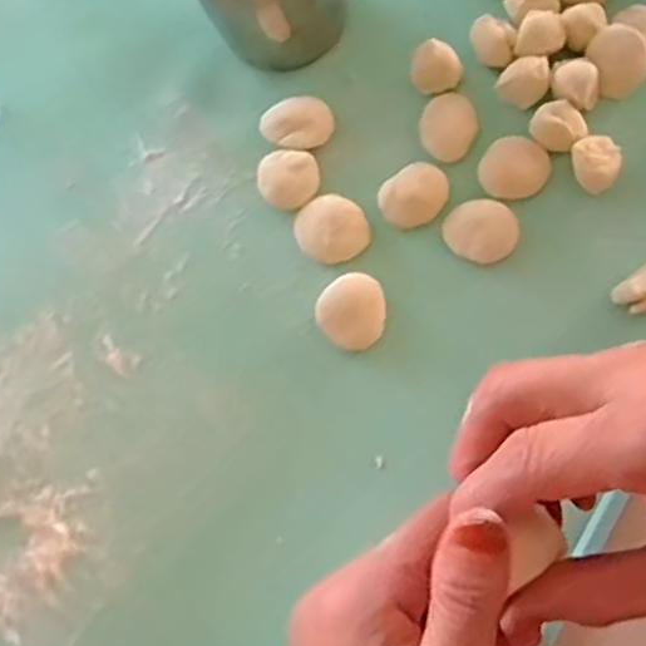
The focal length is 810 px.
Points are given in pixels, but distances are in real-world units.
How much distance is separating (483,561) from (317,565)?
0.433 feet

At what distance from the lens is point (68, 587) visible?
0.37 m

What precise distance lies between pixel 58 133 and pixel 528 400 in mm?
288

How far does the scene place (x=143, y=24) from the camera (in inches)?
17.08

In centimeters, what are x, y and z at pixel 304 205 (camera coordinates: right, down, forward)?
(-0.7, -5.6, 38.3)

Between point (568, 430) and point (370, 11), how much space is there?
261mm

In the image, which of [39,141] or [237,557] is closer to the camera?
[237,557]

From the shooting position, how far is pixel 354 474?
0.36 metres

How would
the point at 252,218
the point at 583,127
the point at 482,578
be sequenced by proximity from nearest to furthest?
the point at 482,578 → the point at 583,127 → the point at 252,218

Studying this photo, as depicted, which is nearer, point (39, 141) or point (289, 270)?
point (289, 270)

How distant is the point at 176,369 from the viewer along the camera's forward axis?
387 mm

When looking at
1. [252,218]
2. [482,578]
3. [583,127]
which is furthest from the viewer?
[252,218]

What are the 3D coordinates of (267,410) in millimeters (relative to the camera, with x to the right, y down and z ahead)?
(-22, 37, 375)

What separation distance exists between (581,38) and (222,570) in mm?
288

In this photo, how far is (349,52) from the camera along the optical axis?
39.8 centimetres

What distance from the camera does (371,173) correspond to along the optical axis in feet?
1.24

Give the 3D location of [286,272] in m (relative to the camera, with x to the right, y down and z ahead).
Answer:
(-0.015, -0.025, 0.386)

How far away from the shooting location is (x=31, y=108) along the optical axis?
1.407 ft

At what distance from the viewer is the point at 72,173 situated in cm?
41.7

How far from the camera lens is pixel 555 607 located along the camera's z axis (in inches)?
9.73

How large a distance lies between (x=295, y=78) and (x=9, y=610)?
0.863ft

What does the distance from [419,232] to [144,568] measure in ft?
0.60

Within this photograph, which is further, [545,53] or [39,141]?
[39,141]
